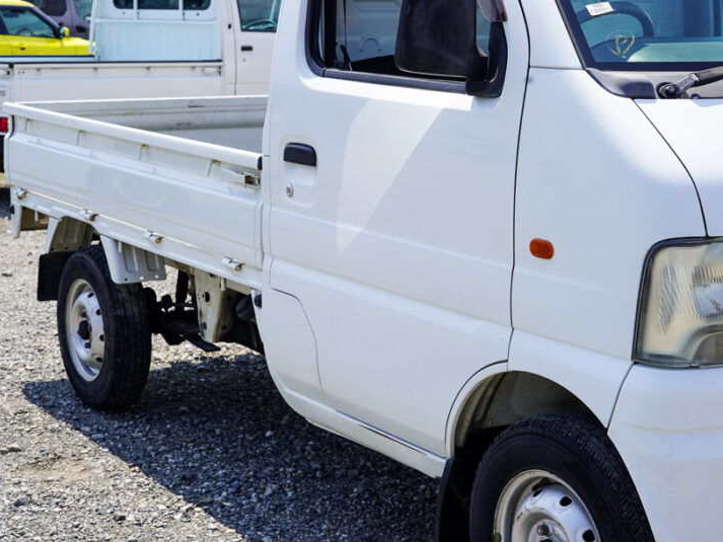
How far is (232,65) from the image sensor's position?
10059 millimetres

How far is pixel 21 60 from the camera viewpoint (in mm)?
10187

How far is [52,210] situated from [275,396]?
1.42m

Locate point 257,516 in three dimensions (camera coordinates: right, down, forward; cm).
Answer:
(-39, 92, 418)

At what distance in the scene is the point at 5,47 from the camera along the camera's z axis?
1255cm

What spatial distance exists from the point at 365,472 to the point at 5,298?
12.2 ft

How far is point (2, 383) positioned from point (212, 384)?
1079 millimetres

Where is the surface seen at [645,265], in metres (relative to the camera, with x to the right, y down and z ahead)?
(0.66, -0.01, 2.58)

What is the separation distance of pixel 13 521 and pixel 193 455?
867 millimetres

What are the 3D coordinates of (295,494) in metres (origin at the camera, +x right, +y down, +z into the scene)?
(-0.26, 0.88, 4.37)

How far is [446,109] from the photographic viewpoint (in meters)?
3.15

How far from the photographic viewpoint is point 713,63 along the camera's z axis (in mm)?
2967

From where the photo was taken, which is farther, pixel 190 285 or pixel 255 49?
pixel 255 49

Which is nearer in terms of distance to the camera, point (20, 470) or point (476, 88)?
point (476, 88)

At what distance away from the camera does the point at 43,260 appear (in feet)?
18.1

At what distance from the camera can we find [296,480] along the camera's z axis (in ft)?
14.8

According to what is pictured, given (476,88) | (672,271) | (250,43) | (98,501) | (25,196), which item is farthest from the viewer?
(250,43)

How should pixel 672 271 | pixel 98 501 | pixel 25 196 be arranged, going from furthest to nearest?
pixel 25 196 > pixel 98 501 > pixel 672 271

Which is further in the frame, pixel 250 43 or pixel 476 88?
pixel 250 43

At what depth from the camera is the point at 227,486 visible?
175 inches

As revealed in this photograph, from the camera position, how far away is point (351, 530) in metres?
4.07

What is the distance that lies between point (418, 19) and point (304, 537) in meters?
1.93

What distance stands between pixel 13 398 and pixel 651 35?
375 cm
